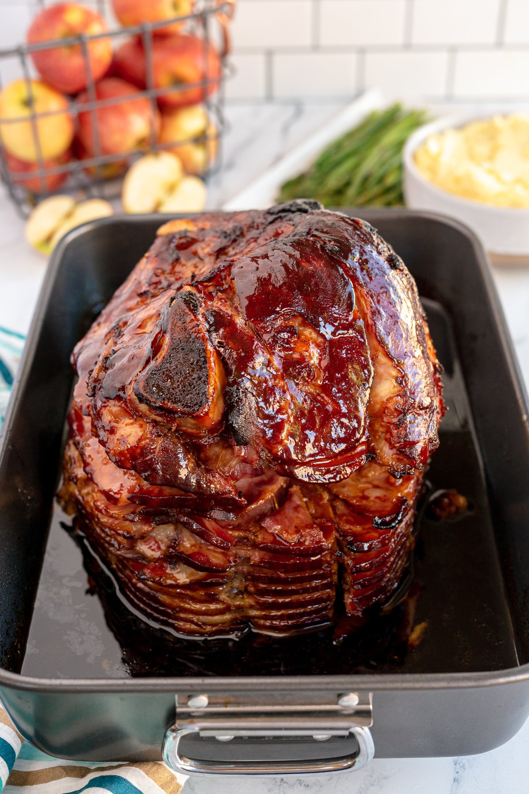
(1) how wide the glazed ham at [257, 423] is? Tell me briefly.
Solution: The glazed ham at [257, 423]: about 178 mm.
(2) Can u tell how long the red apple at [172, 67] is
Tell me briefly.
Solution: 82 mm, roughly.
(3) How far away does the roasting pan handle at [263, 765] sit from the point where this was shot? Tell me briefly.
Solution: About 566 mm from the camera.
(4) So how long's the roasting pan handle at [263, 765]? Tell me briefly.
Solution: Looks like 100 mm.
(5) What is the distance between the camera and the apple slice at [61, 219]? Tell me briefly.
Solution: It's 858 mm away.
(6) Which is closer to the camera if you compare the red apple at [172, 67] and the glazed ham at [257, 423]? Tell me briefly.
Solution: The glazed ham, by the look of it.
